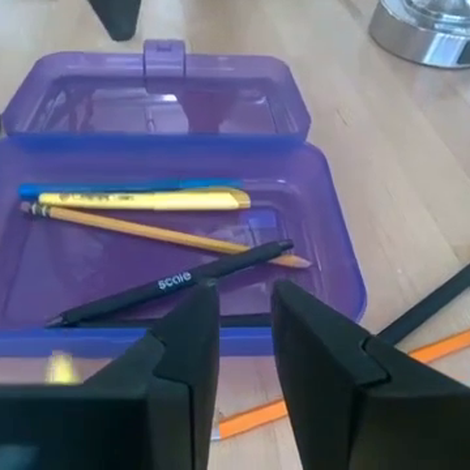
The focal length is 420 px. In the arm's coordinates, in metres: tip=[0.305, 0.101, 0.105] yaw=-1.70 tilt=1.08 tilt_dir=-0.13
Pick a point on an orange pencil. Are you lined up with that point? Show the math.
Orange pencil: at (270, 411)
Where the gripper would land if it went straight down: (232, 433)
Gap right in the picture ≈ 0.018 m
Gap up in the picture ≈ 0.009 m
Picture right, in the arm's axes = (cos(yaw), sin(yaw)) = (cos(-1.70), sin(-1.70)) = (-0.129, -0.992)
Picture up, in the arm's axes = (-sin(yaw), cos(yaw)) = (0.992, -0.129)
Move = gap right · picture right + gap up · picture up = 0.018 · (-0.129, -0.992) + 0.009 · (0.992, -0.129) = (0.007, -0.019) m
New position = tip + move = (0.305, 0.101) + (0.007, -0.019) = (0.312, 0.082) m
Length of the move = √(0.007² + (-0.019)²) = 0.02025 m
Lined up (within 0.02 m)? 0.02025 ≥ 0.02, so no
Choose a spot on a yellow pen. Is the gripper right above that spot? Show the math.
Yellow pen: at (222, 200)
Where the gripper would land if it went straight down: (232, 433)
Gap right in the picture ≈ -0.002 m
Gap up in the picture ≈ 0.140 m
Picture right, in the arm's axes = (cos(yaw), sin(yaw)) = (cos(-1.70), sin(-1.70)) = (-0.129, -0.992)
Picture up, in the arm's axes = (-sin(yaw), cos(yaw)) = (0.992, -0.129)
Move = gap right · picture right + gap up · picture up = -0.002 · (-0.129, -0.992) + 0.140 · (0.992, -0.129) = (0.139, -0.016) m
New position = tip + move = (0.305, 0.101) + (0.139, -0.016) = (0.444, 0.085) m
Length of the move = √(0.139² + (-0.016)²) = 0.140 m
Lined up (within 0.02 m)? 0.140 ≥ 0.02, so no
